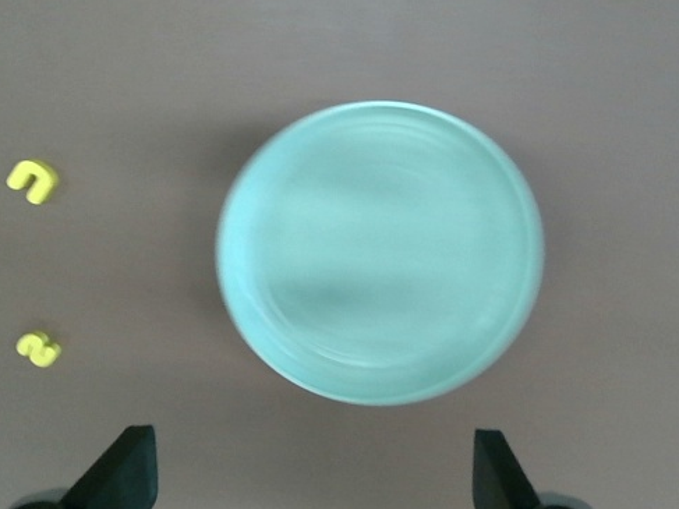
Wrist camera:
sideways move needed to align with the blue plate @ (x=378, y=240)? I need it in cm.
right by 2.7 centimeters
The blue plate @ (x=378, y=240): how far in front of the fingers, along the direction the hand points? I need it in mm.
196 millimeters
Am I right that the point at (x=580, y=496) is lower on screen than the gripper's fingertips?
yes
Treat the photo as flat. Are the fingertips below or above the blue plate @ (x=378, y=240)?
below
